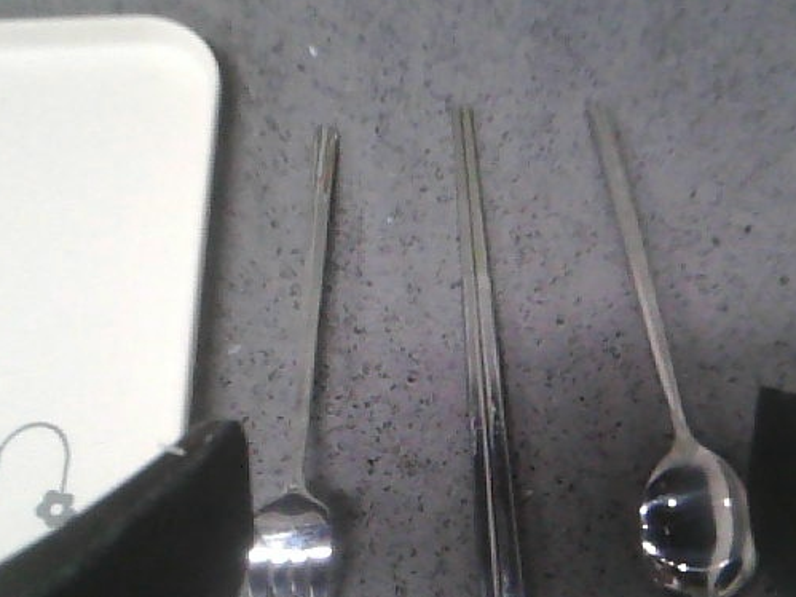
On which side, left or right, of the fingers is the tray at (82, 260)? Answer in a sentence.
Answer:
The answer is left.
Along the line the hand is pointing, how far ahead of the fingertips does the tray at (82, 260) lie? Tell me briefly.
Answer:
16.2 cm.
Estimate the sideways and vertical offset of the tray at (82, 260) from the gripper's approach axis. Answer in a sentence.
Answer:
Go 14.9 cm to the left and 2.8 cm down.
